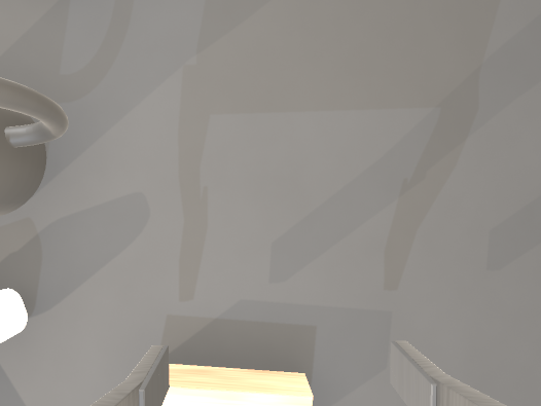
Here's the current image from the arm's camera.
* **point (532,403) depth from viewpoint:** 8 inches
* **point (257,214) distance from viewpoint:** 7 inches
* **spatial distance point (157,197) to point (120,2):** 4 inches
* **real distance point (108,48) to point (243,357):** 8 inches
* **depth of point (157,197):** 7 inches
* **point (243,357) camera range:** 7 inches
* **point (193,145) observed depth:** 7 inches
